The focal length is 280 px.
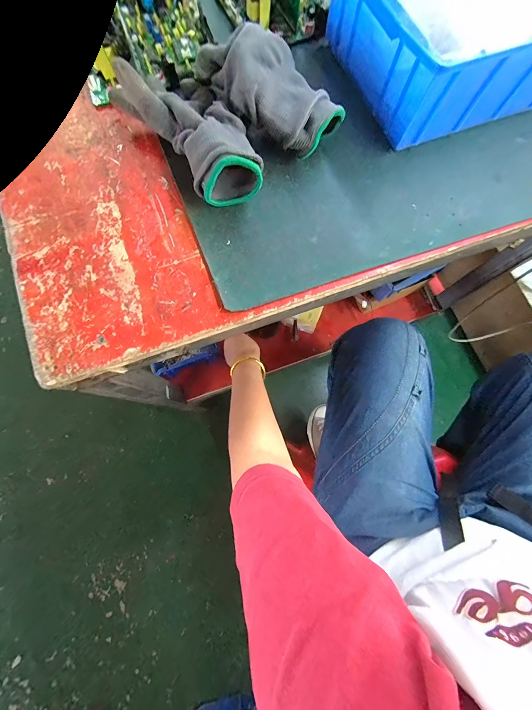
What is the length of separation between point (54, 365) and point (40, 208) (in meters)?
0.171

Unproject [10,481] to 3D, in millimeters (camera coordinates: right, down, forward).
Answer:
(-868, 430, 942)

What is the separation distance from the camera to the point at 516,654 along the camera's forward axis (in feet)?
0.504

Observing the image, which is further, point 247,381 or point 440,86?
point 247,381

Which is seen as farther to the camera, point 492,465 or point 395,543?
point 492,465

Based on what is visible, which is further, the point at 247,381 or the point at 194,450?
the point at 194,450

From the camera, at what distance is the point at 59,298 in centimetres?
26.9

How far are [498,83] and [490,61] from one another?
5.5cm

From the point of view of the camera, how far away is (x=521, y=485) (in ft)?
1.325

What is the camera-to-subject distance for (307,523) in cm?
20.6

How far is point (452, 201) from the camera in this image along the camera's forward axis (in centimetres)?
31.1

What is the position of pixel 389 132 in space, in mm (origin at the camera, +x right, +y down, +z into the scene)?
(139, -251, 314)

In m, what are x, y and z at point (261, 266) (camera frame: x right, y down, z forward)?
(-0.004, -0.090, 0.283)

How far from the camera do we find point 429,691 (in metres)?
0.112

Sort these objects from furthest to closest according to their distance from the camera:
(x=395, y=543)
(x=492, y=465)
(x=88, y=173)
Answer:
(x=492, y=465)
(x=395, y=543)
(x=88, y=173)

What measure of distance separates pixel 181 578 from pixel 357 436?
2.757ft

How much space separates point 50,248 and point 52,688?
1.233m

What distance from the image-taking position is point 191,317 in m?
0.269

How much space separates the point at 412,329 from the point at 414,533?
0.933 ft

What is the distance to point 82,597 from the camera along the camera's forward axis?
84.2 centimetres

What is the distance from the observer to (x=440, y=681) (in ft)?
0.379

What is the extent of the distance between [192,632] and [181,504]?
0.348 metres

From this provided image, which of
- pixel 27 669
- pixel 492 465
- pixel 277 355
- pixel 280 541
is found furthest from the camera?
pixel 27 669
